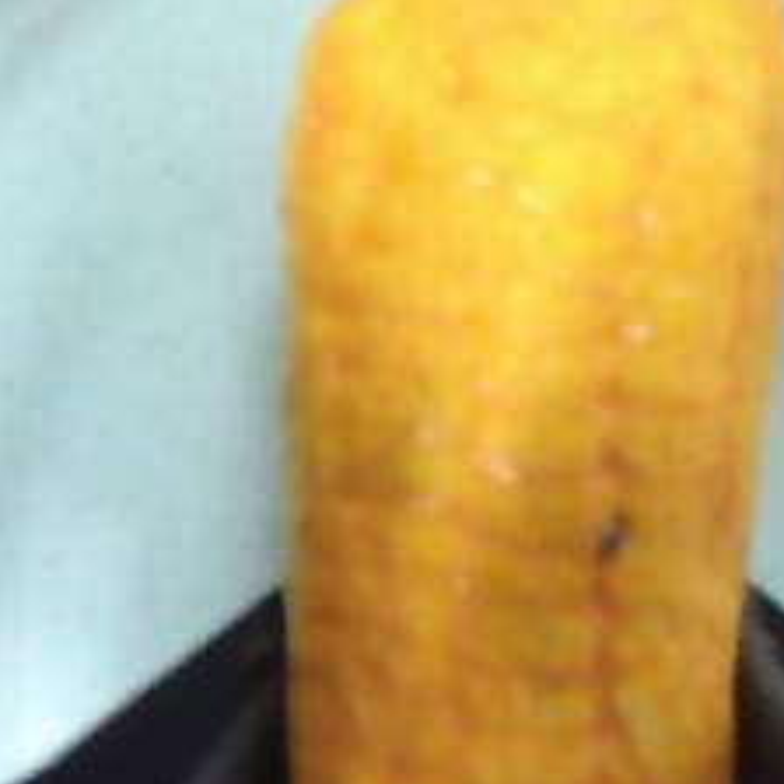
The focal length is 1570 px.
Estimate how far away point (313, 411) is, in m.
0.105
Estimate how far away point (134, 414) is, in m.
0.147
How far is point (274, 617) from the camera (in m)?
0.122
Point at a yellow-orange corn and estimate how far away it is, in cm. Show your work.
Location: (547, 113)
Opposite edges: (296, 520), (747, 524)
Apparent span = sqrt((747 - 296)^2 + (524 - 520)^2) = 451 px
Physical span: about 3.0 cm
Depth = focal length * physical span / apparent span = 1570 * 3.0 / 451 = 10.4 cm
